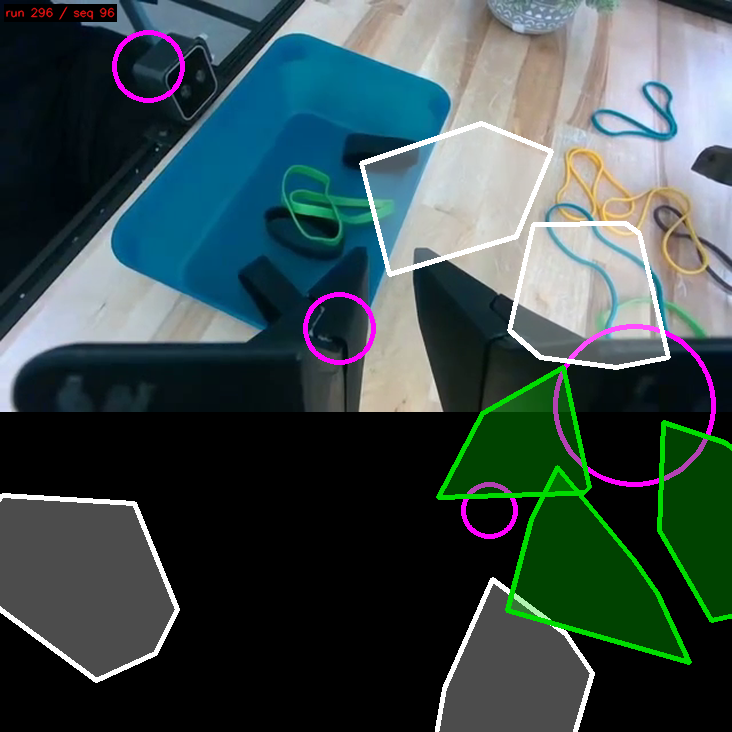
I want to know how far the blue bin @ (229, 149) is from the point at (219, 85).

roughly 0.100 m

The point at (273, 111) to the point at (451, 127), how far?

roughly 0.148 m

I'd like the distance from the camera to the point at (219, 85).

roughly 0.311 m

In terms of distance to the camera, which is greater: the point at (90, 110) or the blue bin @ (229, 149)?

the point at (90, 110)

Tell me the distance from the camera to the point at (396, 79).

roughly 0.253 m

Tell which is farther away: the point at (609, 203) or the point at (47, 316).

the point at (609, 203)

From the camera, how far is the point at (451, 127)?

roughly 0.321 m

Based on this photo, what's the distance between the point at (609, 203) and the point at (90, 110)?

roughly 0.577 m

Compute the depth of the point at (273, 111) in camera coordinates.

roughly 0.282 m

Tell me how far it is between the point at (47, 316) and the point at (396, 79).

roughly 0.257 m

